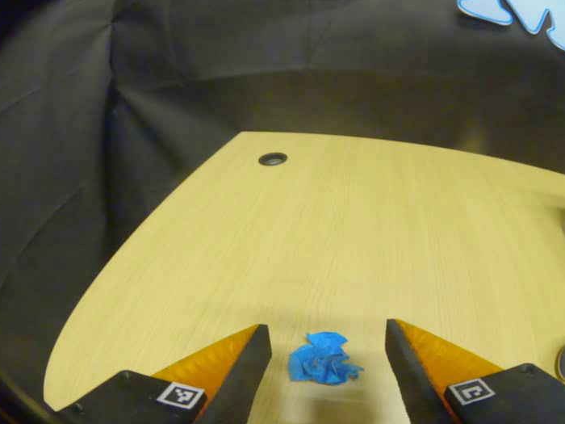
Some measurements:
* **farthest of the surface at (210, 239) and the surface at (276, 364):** surface at (210, 239)
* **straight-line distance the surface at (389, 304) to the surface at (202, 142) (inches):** 25.1
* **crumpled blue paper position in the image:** (323, 358)
